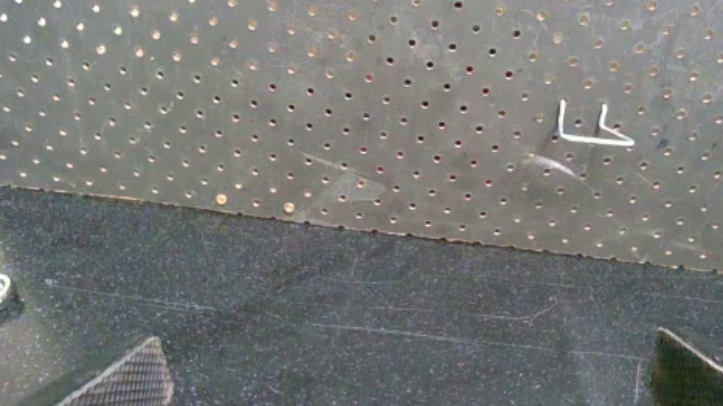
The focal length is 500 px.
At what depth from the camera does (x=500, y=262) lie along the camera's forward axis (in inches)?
14.26

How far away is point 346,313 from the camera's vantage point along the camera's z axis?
317mm

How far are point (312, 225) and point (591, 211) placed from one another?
208 mm

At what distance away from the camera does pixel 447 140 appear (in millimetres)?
344

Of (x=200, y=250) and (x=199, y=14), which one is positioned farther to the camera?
(x=200, y=250)

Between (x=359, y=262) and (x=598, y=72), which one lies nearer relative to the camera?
(x=598, y=72)

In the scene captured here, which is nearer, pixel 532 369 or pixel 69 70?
pixel 532 369

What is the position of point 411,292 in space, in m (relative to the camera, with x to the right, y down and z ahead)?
(0.034, 0.059, 0.335)

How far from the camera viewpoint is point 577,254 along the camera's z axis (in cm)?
37.2

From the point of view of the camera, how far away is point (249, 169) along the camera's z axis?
376mm

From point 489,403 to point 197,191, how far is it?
10.09 inches

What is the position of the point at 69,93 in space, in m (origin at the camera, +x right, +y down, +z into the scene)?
(-0.207, -0.078, 0.366)

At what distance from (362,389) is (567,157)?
20.4cm

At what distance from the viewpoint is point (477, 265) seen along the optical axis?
358 millimetres

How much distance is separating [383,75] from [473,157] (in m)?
0.085

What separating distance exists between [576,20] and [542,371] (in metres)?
0.210

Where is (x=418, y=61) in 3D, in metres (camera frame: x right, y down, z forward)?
(0.037, -0.092, 0.320)

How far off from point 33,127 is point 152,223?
0.114 meters

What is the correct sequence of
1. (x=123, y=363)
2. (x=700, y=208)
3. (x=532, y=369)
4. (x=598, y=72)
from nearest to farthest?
1. (x=123, y=363)
2. (x=532, y=369)
3. (x=598, y=72)
4. (x=700, y=208)

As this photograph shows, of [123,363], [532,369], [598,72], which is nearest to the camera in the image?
[123,363]

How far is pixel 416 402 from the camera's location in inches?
10.45

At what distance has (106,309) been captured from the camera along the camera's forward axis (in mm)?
311

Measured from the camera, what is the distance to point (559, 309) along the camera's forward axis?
32.4cm
